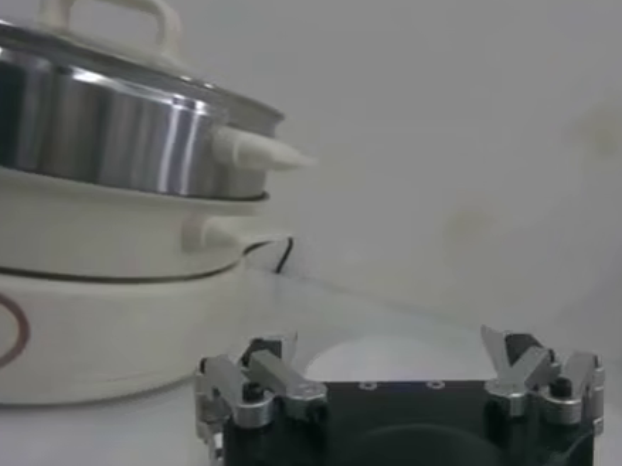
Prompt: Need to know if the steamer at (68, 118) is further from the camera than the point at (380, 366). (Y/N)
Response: N

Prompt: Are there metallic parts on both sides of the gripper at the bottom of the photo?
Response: Yes, on both sides.

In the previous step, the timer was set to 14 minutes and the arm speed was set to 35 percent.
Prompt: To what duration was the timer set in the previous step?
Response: The timer was set to 14 minutes.

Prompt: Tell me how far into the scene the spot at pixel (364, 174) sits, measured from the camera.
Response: 689 mm

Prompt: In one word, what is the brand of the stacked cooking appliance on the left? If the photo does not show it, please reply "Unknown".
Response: Unknown

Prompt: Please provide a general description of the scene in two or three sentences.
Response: A stacked cooking appliance with pale tiers and a shiny metal section stands at the left on a pale surface. A black gripper with metallic jaws is visible at the bottom, with a pale, blurry shape on the surface behind it. The background is a plain, light-coloured wall with a few faint stains.

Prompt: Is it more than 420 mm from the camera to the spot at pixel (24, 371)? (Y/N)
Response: N

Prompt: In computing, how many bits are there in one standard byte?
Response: Eight bits.

